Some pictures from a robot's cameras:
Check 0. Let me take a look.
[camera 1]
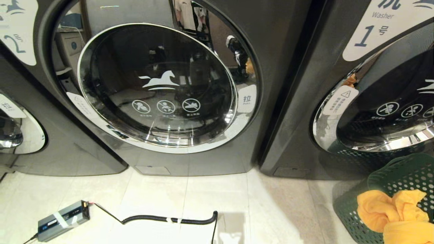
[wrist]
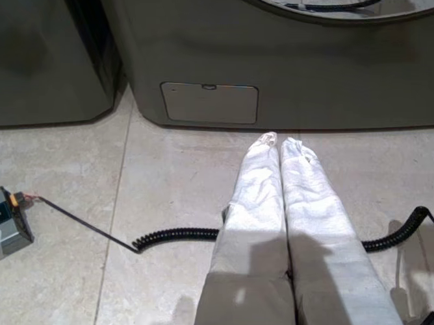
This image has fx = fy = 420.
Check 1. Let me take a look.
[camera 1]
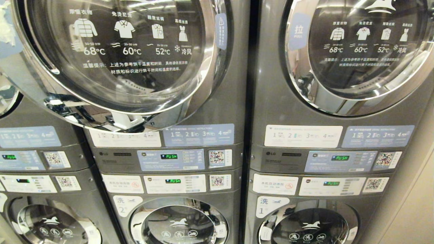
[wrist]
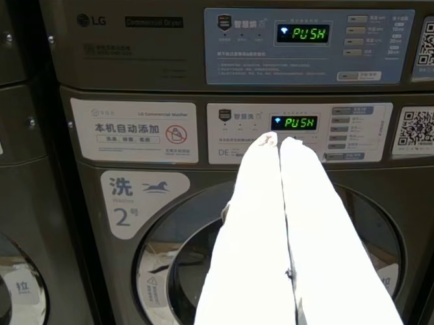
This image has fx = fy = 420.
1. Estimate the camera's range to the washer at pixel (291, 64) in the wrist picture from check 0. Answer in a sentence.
The camera is 639 mm from the washer at pixel (291, 64) in the wrist picture from check 0.
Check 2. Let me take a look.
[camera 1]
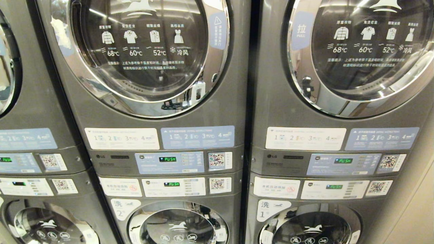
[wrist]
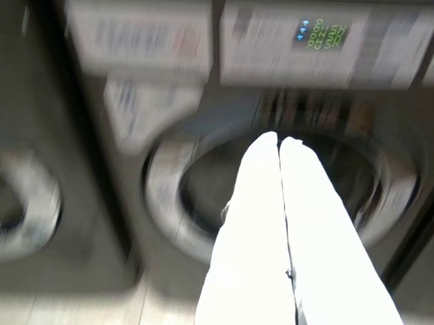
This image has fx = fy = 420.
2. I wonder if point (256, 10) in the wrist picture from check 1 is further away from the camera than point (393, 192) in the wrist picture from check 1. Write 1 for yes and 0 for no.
0
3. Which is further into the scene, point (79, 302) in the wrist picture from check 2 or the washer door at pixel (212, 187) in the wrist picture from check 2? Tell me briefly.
Point (79, 302) in the wrist picture from check 2, by depth.
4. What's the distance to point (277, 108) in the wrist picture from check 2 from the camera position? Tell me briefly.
666 mm, roughly.
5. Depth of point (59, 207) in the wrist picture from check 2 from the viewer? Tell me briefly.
Roughly 920 mm.
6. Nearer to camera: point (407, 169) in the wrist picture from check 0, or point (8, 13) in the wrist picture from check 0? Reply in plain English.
Point (8, 13) in the wrist picture from check 0, by the look of it.
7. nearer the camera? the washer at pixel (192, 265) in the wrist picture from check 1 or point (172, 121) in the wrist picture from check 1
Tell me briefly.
I'd say point (172, 121) in the wrist picture from check 1.
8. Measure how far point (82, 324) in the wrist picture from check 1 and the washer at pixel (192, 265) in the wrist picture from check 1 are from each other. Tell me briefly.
About 319 mm.
